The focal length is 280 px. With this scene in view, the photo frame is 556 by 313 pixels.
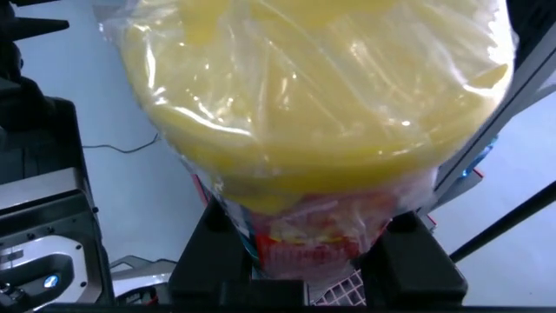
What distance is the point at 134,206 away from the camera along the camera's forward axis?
1215mm

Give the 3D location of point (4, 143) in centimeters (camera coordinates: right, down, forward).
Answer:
(-49.6, -2.1, 50.7)

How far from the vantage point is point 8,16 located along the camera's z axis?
41.9 cm

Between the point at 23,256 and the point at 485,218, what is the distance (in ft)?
5.011

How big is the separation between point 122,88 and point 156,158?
0.600 metres

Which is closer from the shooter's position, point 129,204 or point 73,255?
point 73,255

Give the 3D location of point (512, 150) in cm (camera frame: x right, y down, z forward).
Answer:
(118.7, -2.1, 142.8)

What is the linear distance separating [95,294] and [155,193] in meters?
0.882

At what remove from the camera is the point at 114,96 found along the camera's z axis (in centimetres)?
160.1

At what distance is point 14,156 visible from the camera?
496mm

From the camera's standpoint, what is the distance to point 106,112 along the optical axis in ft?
5.014

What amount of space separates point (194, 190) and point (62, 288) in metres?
0.846

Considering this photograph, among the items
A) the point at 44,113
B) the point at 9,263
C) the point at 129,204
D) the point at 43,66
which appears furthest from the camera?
the point at 43,66

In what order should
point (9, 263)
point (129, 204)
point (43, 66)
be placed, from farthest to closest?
1. point (43, 66)
2. point (129, 204)
3. point (9, 263)

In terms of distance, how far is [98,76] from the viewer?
169.9 centimetres

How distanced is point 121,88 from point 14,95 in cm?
128.5

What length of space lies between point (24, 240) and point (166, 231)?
2.434ft

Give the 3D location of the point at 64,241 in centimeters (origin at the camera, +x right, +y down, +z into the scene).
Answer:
(-33.0, 13.3, 43.1)

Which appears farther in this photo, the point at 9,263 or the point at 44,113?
the point at 44,113

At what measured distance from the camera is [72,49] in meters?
1.851

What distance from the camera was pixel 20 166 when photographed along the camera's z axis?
0.488 metres

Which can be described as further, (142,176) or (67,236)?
(142,176)

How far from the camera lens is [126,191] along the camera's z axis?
4.131ft
